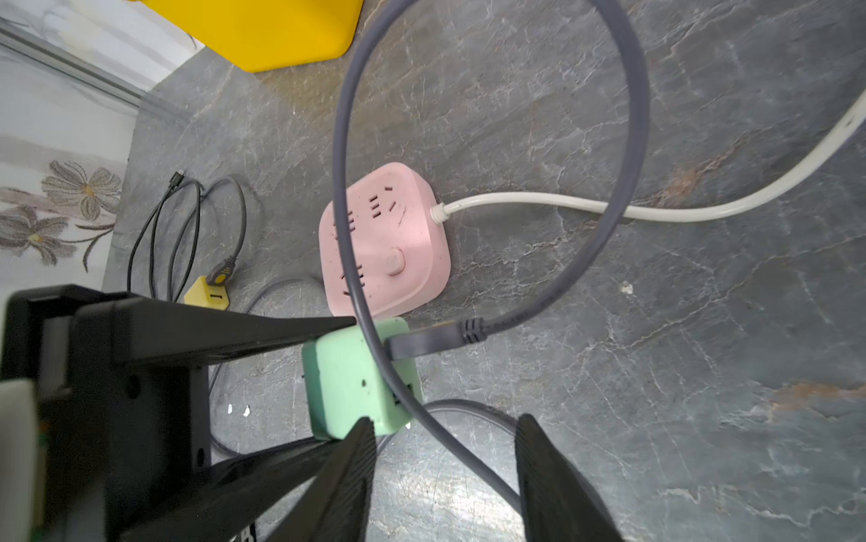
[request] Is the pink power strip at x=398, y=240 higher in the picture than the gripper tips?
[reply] Yes
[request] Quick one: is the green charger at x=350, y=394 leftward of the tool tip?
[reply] Yes
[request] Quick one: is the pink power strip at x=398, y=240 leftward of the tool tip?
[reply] Yes
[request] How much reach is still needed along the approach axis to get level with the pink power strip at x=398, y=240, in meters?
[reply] 0.126
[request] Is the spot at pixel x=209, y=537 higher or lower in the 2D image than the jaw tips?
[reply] Lower
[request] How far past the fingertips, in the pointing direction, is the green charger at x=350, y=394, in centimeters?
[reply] 1.8
